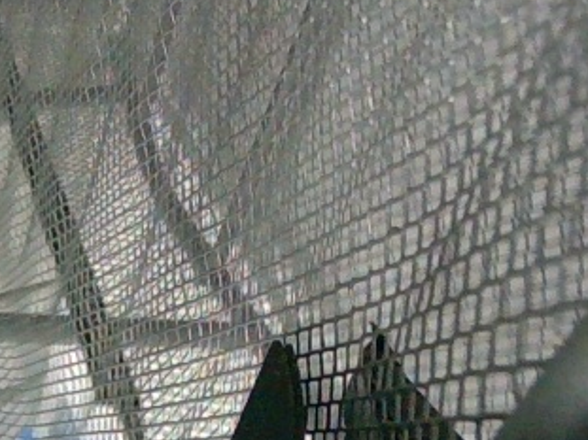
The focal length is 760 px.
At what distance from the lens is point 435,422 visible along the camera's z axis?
8.3cm

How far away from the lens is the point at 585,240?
14.1 cm

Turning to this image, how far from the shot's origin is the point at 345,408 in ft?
0.327

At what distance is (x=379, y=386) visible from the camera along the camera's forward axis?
0.294 feet

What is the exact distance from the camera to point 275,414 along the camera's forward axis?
8.2 centimetres

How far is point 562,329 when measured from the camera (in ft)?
0.431
